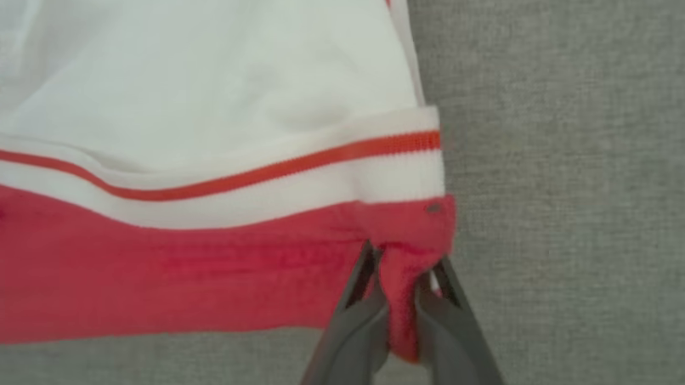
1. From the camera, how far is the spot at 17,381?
I'd say 17.6 centimetres.
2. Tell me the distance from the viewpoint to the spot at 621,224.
11.8 centimetres or so.
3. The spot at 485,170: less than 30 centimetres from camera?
yes
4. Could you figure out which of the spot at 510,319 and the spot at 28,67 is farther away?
Farther: the spot at 28,67
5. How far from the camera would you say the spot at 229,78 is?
It's about 14.2 centimetres away.
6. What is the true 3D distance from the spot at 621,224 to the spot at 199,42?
That's roughly 14.8 centimetres.
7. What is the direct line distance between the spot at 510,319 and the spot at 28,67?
The distance is about 19.4 centimetres.
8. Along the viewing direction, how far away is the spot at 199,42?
Approximately 14.9 centimetres.
